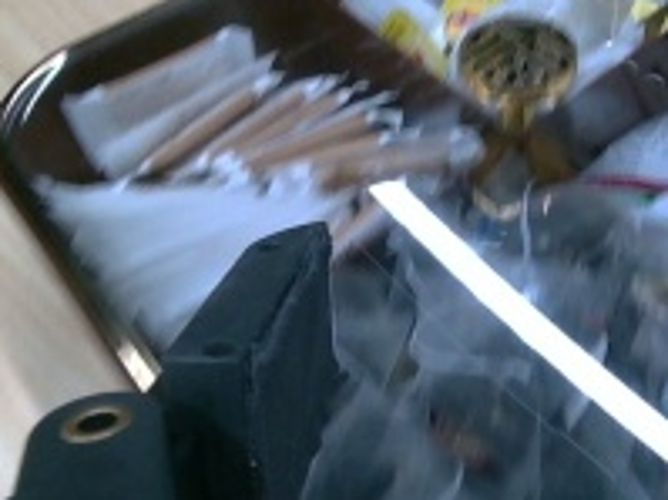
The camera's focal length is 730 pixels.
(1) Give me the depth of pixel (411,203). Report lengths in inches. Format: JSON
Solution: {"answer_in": 8.2}
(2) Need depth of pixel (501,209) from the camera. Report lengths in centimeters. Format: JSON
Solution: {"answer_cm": 20.1}
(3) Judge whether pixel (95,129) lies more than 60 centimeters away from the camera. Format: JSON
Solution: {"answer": false}
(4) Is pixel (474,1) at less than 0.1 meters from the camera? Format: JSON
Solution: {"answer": false}
